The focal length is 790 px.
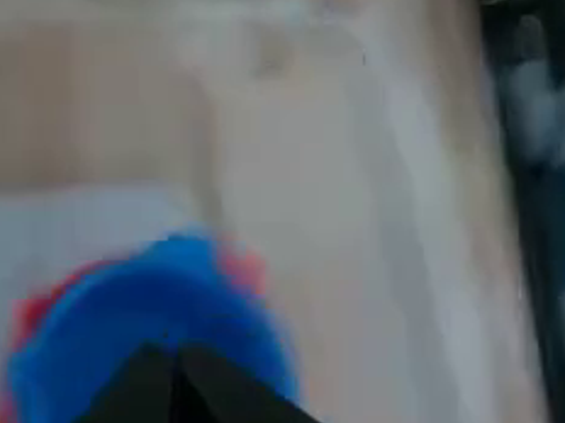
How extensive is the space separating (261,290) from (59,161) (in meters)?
0.09

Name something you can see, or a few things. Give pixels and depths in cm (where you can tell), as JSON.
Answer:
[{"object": "blue cup", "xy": [140, 319], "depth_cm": 22.4}, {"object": "red cup", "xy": [37, 319]}]

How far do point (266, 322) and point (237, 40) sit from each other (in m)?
0.14

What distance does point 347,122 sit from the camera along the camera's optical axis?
342 millimetres

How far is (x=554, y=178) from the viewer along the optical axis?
37.3cm

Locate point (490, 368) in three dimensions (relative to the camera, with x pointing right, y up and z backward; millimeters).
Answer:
(81, -64, -344)

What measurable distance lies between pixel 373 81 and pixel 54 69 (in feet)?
0.45

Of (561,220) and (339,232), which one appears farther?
(561,220)

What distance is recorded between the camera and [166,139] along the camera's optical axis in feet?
0.99

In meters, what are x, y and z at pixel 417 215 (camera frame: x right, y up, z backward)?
(0.053, -0.002, -0.347)

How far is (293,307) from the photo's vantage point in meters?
0.31

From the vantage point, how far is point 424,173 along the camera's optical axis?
35.3 centimetres

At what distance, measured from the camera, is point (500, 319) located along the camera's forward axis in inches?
13.86

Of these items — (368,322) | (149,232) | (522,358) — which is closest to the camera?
(149,232)

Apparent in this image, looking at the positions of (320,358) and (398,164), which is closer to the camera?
(320,358)

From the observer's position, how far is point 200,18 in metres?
0.32

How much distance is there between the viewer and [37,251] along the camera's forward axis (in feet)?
0.88
